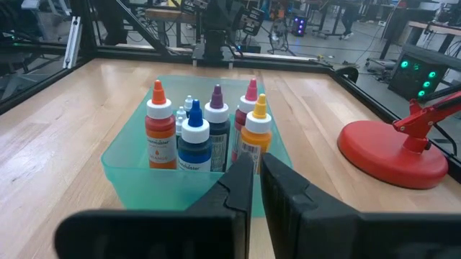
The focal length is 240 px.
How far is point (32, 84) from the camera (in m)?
0.491
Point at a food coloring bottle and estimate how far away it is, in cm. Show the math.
Position in the image: (194, 147)
Endpoints: (181, 135), (209, 135)
Span in the image = 209 − 181 = 28 px
Actual span ≈ 2.7 cm
Distance from the camera = focal length × actual span ÷ span in the image = 240 × 2.7 ÷ 28 = 23.1 cm
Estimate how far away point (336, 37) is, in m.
4.498
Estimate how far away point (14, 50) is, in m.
0.678
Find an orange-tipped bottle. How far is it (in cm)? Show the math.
Position in the image: (160, 123)
Endpoints: (145, 125), (175, 124)
Span in the image = √((175 − 145)² + (125 − 124)²) = 30 px
Actual span ≈ 3.0 cm
Distance from the camera = focal length × actual span ÷ span in the image = 240 × 3.0 ÷ 30 = 24.0 cm
